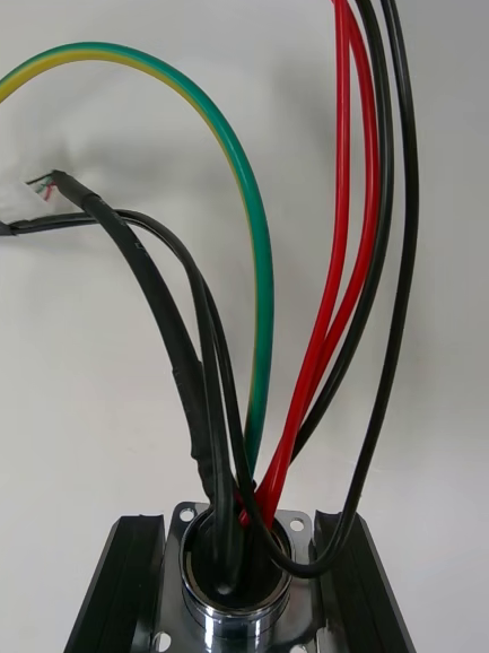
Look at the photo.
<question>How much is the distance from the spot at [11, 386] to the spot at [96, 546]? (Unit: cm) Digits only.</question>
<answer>6.5</answer>
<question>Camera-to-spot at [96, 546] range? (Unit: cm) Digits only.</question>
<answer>16.0</answer>
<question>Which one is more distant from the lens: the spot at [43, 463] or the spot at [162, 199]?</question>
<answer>spot at [43, 463]</answer>
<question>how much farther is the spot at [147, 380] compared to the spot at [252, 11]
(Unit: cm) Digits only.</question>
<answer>2.8</answer>
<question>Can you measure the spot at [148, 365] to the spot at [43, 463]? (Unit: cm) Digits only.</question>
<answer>5.8</answer>
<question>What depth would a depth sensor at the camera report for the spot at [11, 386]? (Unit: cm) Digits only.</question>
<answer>15.5</answer>
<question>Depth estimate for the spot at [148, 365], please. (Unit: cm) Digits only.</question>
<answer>14.1</answer>
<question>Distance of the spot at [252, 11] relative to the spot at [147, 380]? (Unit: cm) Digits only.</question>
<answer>10.9</answer>
